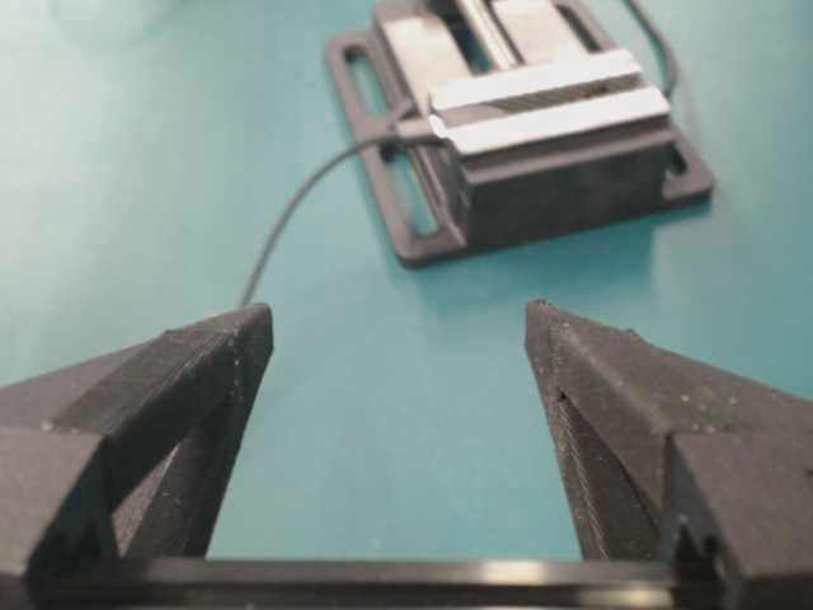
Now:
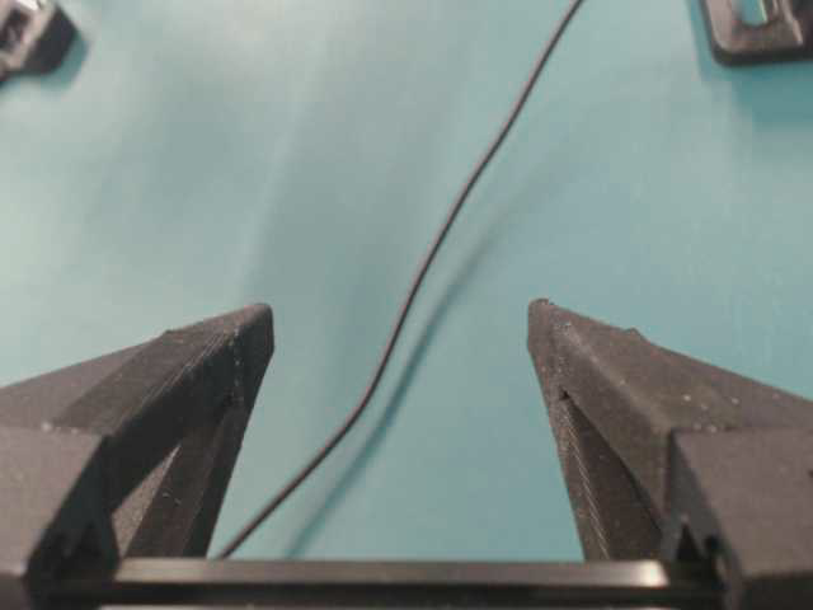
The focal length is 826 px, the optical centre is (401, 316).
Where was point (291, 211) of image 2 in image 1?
hidden
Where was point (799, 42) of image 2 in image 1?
[462, 244]
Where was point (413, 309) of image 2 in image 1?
hidden
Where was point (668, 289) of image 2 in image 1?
[387, 462]
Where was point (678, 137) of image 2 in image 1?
[379, 331]
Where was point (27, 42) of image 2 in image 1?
out of view
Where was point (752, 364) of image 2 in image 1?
[464, 516]
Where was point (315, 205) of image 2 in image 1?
hidden
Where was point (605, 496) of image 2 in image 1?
on the gripper
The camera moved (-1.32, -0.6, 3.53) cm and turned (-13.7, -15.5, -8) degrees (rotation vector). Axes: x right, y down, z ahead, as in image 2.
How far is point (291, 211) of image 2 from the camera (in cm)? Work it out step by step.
Same point in image 1: hidden, so can't triangulate
Estimated depth ≈ 35.8 cm
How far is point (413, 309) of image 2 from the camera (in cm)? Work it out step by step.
Same point in image 1: hidden, so can't triangulate
Estimated depth ≈ 31.9 cm
